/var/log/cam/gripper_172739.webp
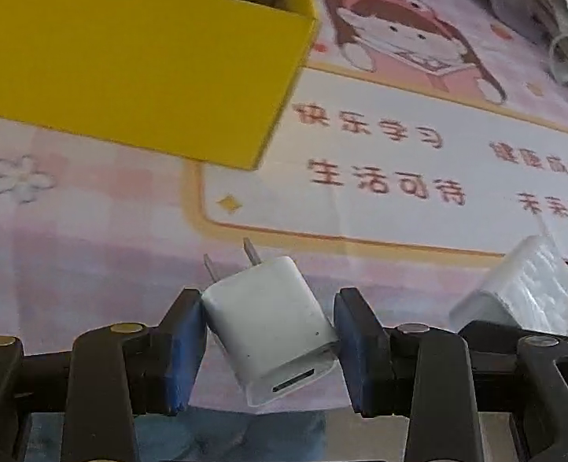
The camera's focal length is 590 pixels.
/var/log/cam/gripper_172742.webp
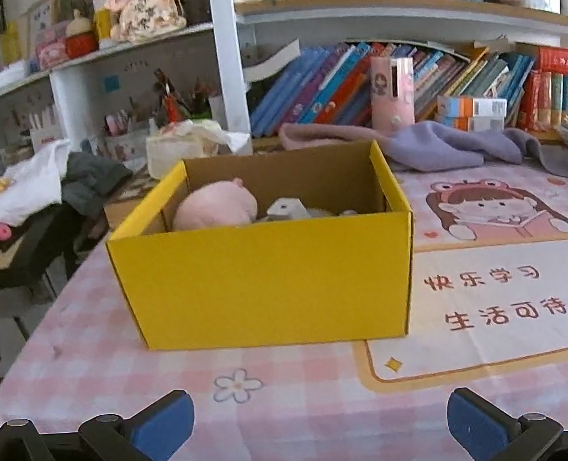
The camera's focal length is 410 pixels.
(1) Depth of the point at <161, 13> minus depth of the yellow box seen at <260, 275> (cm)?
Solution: 36.2 centimeters
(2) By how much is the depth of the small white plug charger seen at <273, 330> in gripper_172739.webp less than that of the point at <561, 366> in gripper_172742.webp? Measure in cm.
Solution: 13.7 centimeters
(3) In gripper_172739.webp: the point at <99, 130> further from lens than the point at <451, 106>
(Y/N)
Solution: N
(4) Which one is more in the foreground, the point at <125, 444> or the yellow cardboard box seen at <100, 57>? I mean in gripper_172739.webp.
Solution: the point at <125, 444>
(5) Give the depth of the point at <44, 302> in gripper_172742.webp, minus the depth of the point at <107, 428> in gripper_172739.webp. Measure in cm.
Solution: 97.0 centimeters
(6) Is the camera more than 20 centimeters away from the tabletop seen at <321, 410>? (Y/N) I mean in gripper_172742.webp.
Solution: Y
